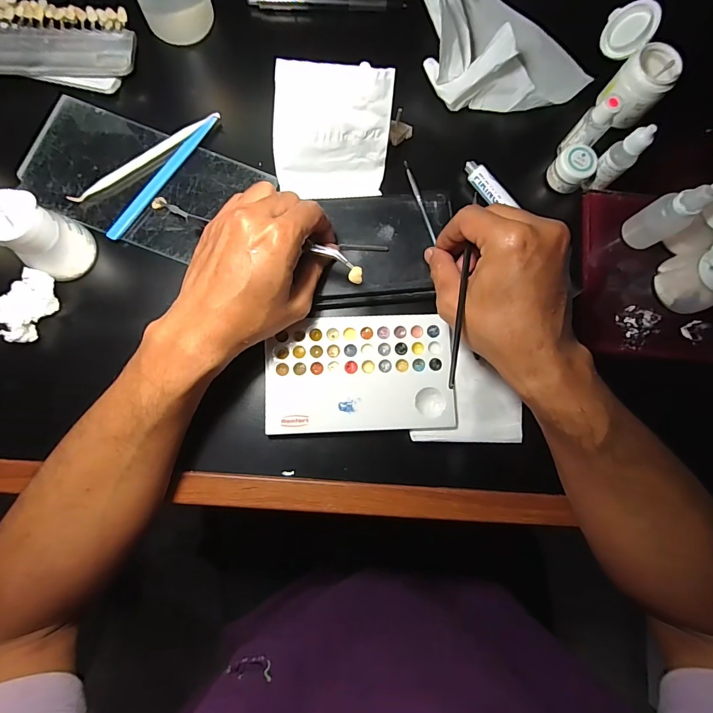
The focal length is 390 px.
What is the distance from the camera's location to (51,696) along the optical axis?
22.5 cm

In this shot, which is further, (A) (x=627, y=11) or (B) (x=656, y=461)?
(A) (x=627, y=11)

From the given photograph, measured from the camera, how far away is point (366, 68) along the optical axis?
0.273 m

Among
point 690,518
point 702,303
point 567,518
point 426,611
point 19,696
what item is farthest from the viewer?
point 426,611

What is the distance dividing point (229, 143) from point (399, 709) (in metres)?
0.494

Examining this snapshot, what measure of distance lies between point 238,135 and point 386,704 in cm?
49.7

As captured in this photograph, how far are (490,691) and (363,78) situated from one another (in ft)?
1.419

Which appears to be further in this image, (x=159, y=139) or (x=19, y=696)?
(x=159, y=139)

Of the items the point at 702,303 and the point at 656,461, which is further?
the point at 702,303

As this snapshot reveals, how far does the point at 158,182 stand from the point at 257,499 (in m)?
0.277

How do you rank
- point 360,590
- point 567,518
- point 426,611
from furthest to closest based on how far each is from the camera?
point 360,590 > point 426,611 > point 567,518

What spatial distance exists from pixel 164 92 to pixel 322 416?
34.0 centimetres

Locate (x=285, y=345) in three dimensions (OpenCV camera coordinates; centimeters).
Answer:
(-5.8, -0.9, 31.6)

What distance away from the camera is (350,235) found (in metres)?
0.325

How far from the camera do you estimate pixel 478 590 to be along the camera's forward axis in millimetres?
455

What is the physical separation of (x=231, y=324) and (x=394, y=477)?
175 mm

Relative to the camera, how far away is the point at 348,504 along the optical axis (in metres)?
0.306

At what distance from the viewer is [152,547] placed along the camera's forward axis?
101.2cm

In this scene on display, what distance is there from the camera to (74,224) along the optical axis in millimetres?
305

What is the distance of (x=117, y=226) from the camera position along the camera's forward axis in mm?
321

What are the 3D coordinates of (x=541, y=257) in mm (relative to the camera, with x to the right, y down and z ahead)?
(112, -60, 236)

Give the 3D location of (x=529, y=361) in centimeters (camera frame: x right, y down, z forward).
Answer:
(11.0, 0.3, 24.8)

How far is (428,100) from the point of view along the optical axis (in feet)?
1.237
